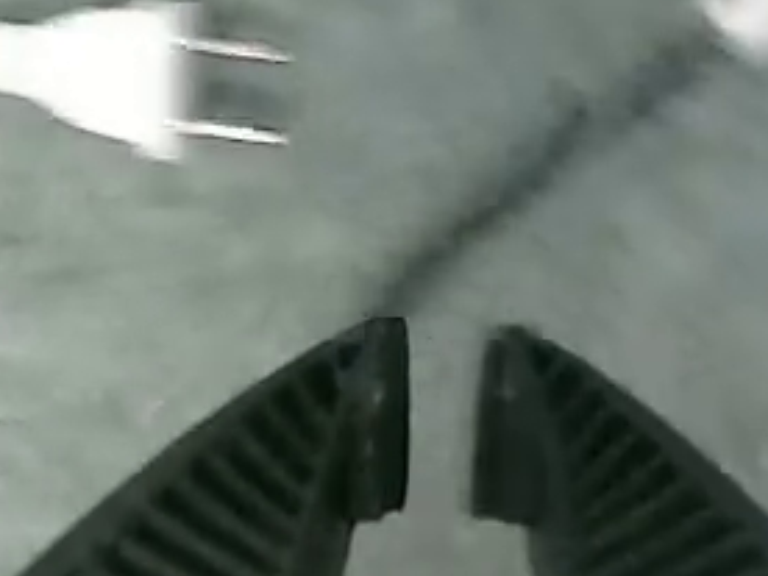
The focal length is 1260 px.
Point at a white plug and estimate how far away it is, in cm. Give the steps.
Position in the image: (104, 70)
Edge pixels: (100, 9), (100, 134)
Span in pixels = 134 - 9 = 125 px
Actual span ≈ 2.0 cm
Distance = focal length · actual span / span in pixels = 1260 · 2.0 / 125 = 20.2 cm
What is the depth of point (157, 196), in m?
0.20
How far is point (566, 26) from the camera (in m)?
0.20
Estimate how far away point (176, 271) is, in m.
0.20
